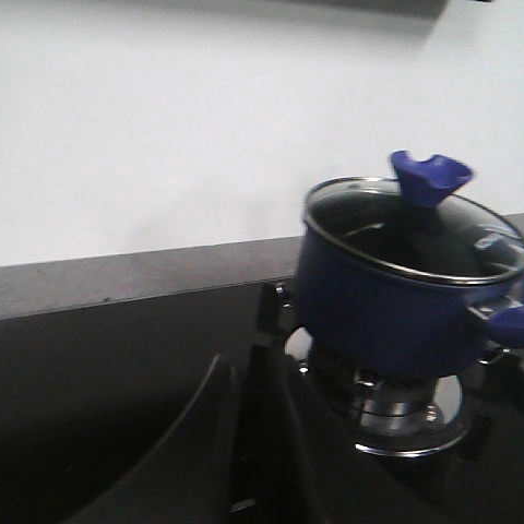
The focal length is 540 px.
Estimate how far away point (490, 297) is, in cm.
34.4
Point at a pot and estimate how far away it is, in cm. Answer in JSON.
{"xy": [409, 268], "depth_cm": 34.0}
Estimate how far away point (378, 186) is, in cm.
45.3
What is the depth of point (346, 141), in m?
0.672
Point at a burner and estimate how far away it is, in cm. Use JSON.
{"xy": [397, 417], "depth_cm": 40.2}
